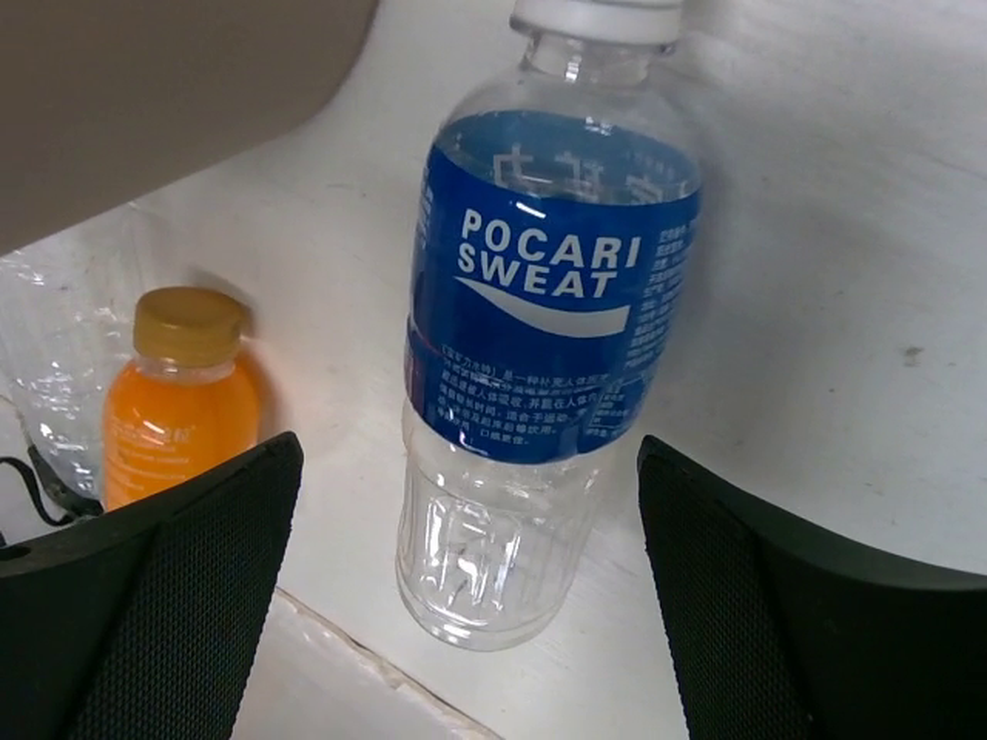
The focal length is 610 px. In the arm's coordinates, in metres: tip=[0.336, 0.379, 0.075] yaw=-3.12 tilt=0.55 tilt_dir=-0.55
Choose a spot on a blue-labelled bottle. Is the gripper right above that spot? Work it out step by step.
Blue-labelled bottle: pixel (543, 316)
Going straight down, the gripper lands at: (468, 446)
Error right in the picture ~ 0.018 m
Error up in the picture ~ 0.040 m
Picture right, in the arm's axes = (cos(yaw), sin(yaw)) = (cos(-3.12), sin(-3.12)) = (-1.000, -0.022)
Picture up, in the arm's axes = (-sin(yaw), cos(yaw)) = (0.022, -1.000)
Move = error right * picture right + error up * picture up = 0.018 * (-1.000, -0.022) + 0.040 * (0.022, -1.000) = (-0.017, -0.040) m
Target = tip + move = (0.336, 0.379) + (-0.017, -0.040) = (0.319, 0.339) m
Length of the move = sqrt((-0.017)**2 + (-0.040)**2) = 0.043 m
Lined up (within 0.02 m)? 0.043 >= 0.02, so no
